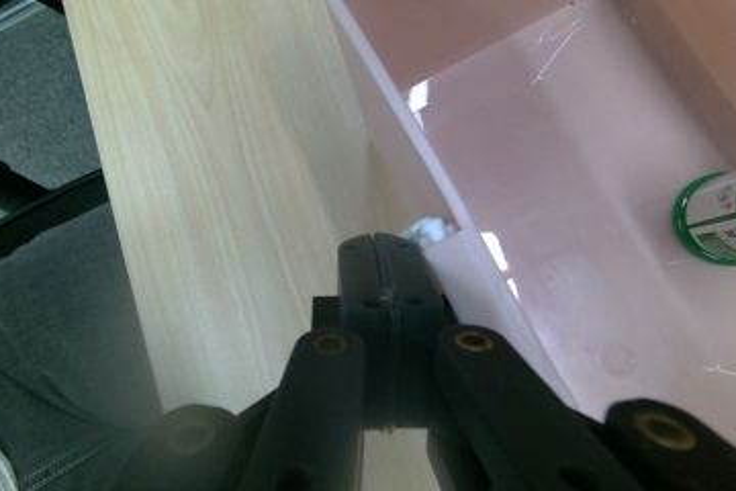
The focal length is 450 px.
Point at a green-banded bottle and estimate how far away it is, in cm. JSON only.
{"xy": [724, 219], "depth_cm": 16.8}
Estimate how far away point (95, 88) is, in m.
0.258
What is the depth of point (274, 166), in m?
0.232
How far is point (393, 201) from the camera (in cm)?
21.7
